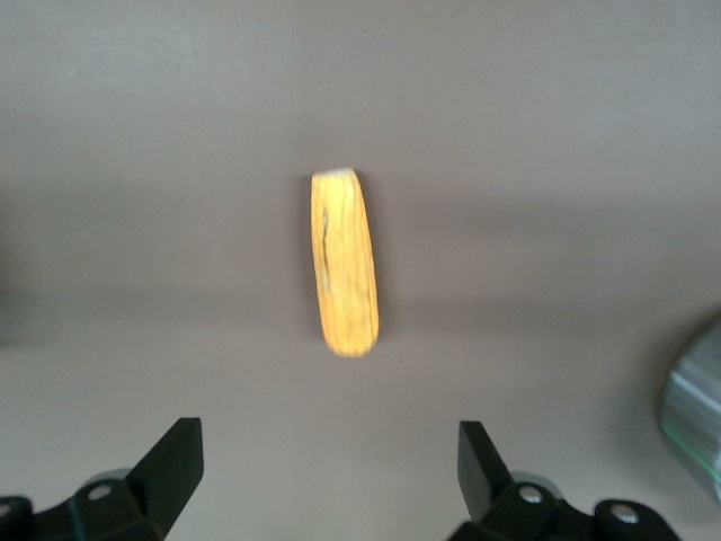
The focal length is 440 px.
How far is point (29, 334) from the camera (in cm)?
41.8
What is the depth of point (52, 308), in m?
0.409
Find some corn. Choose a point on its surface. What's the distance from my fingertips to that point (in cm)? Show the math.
Where the fingertips would meet: pixel (334, 431), depth ~ 16.4 cm
Corn: pixel (346, 263), depth ~ 34.7 cm
Forward = object depth - fingertip depth = 34.7 - 16.4 = 18.3 cm
Right of the fingertips ~ -0.3 cm
Down from the fingertips ~ -6.7 cm
Distance = sqrt(forward**2 + right**2 + down**2) = sqrt(18.3**2 + (-0.3)**2 + (-6.7)**2) = 19.5 cm
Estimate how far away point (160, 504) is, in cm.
11.9
